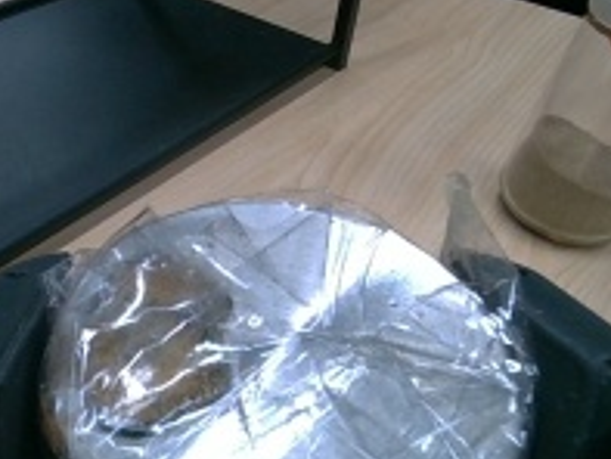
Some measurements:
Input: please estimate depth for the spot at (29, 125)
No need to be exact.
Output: 0.39m.
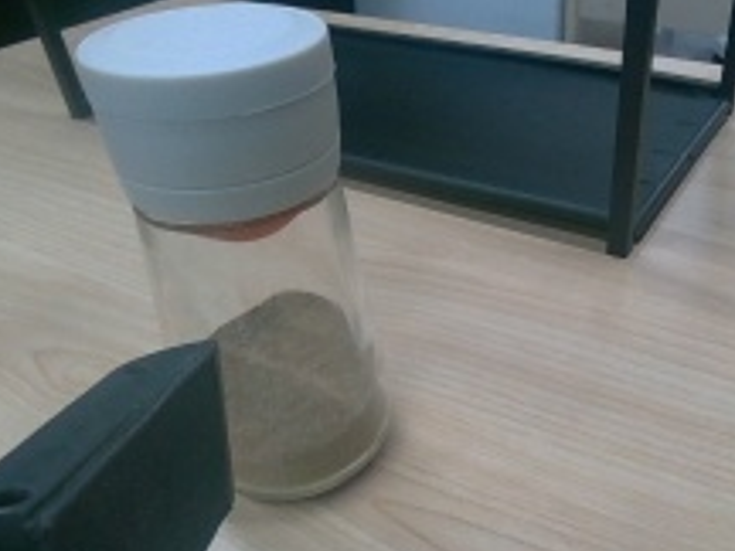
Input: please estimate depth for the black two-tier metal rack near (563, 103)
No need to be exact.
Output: 0.53m.
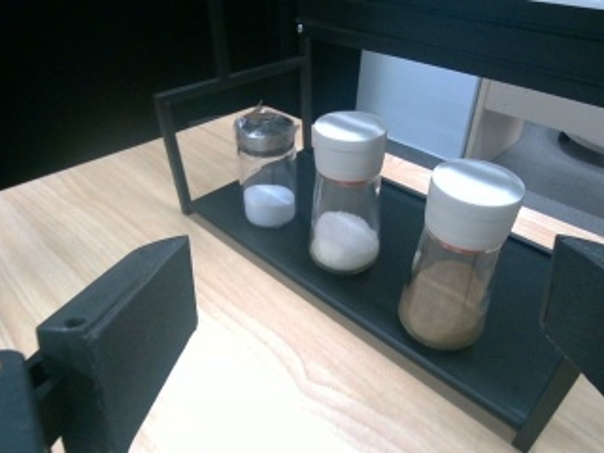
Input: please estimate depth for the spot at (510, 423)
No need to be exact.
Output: 0.27m.
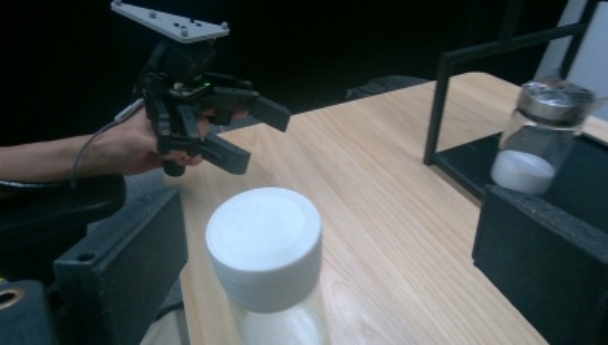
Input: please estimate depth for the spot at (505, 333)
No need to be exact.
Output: 0.27m.
